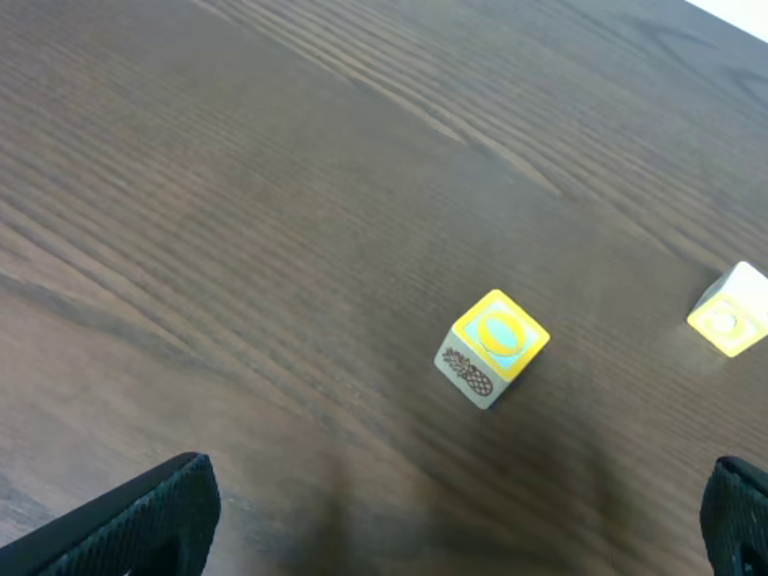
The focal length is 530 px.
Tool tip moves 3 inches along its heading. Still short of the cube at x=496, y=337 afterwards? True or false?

true

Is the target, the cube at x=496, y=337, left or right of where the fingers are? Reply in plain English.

Right, no doubt.

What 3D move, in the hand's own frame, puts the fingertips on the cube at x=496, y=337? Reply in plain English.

Move the gripper 0.6 inches right, 1.1 inches down and 3.9 inches forward.

